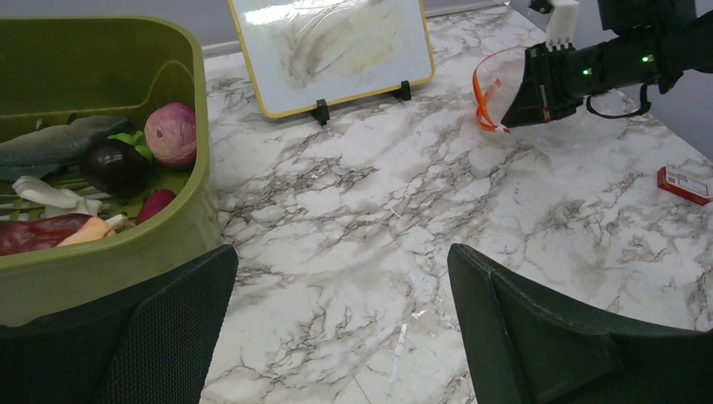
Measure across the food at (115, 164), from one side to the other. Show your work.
True size: about 5.8 cm
Edge pixels: (102, 191), (127, 143)
Size in pixels = sqrt((127 - 102)^2 + (191 - 143)^2) = 54 px
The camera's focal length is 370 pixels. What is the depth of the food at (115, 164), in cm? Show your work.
Distance from the camera = focal length * true size / size in pixels = 370 * 5.8 / 54 = 39.7 cm
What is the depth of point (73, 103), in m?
0.42
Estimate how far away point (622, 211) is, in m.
0.53
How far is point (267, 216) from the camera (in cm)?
44.9
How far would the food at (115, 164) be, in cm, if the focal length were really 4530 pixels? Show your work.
Distance from the camera = focal length * true size / size in pixels = 4530 * 5.8 / 54 = 486.6 cm
